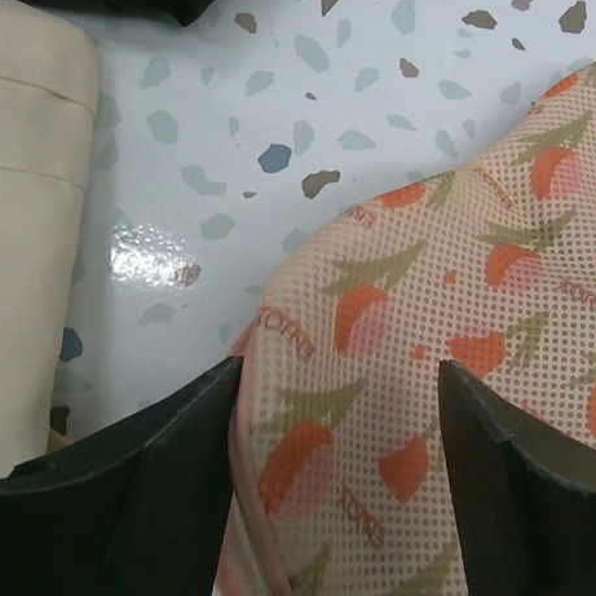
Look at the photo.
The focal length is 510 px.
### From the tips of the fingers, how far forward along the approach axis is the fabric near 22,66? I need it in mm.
about 91 mm

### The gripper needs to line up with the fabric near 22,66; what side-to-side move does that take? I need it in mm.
111 mm to the left

